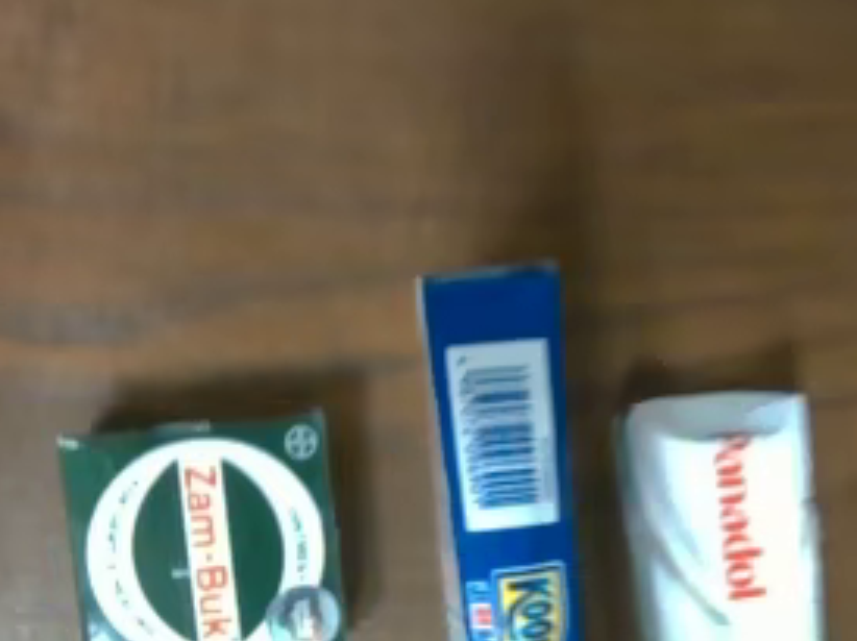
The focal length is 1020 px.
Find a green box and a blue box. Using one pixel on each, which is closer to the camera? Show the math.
Green box: pixel (204, 542), depth ≈ 25.1 cm
Blue box: pixel (489, 311), depth ≈ 19.0 cm
Comparison: 19.0 < 25.1
Closer: blue box
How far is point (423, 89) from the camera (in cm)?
28.5
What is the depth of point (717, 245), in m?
0.305
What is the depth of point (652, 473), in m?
0.276
